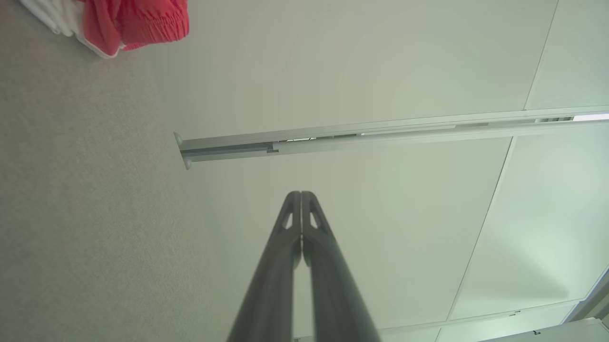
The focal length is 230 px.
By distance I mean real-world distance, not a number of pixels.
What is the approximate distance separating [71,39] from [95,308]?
0.693ft

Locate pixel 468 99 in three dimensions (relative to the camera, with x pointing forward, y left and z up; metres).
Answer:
(0.579, -0.416, 0.160)

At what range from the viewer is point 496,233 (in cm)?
81.3

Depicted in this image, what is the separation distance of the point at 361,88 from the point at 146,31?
1.599 feet

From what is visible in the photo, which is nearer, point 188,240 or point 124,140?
point 124,140

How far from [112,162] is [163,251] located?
127mm

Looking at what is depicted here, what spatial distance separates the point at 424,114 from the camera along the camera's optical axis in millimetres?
601

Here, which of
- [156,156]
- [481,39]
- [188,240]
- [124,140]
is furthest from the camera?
[481,39]

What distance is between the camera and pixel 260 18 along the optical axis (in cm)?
50.0

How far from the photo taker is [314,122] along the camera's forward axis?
61.5 centimetres

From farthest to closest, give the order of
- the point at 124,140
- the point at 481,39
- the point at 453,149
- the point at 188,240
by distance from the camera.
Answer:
the point at 453,149
the point at 481,39
the point at 188,240
the point at 124,140

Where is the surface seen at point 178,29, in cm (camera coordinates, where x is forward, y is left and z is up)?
(16.8, 8.9, 9.7)

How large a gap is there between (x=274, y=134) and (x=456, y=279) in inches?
37.04

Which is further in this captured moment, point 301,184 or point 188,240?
point 301,184

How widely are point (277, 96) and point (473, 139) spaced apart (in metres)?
0.554

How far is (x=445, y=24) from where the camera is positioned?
493 millimetres

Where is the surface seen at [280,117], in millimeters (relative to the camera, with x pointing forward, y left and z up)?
(608, 55, 119)

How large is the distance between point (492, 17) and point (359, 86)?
313mm

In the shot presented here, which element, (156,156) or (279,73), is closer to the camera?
(156,156)

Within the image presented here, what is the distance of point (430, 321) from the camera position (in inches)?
42.04

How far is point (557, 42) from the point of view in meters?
0.509

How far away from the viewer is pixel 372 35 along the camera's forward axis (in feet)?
1.678

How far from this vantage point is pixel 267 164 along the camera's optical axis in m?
0.678
